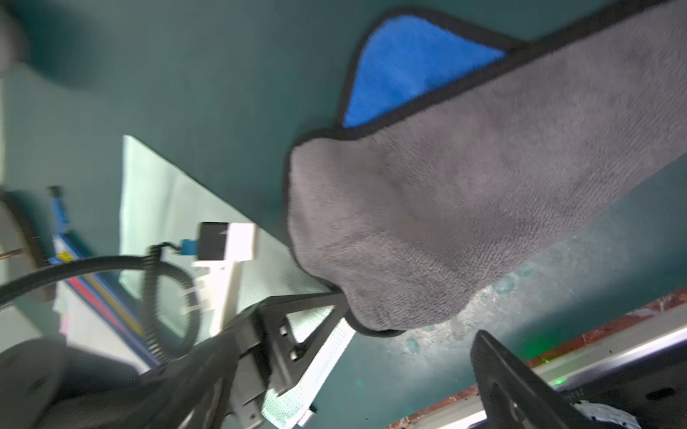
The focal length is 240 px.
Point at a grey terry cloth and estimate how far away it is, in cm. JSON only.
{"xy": [428, 197], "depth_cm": 18.8}
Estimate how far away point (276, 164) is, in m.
0.23
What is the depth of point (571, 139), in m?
0.15
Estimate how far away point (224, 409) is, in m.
0.09
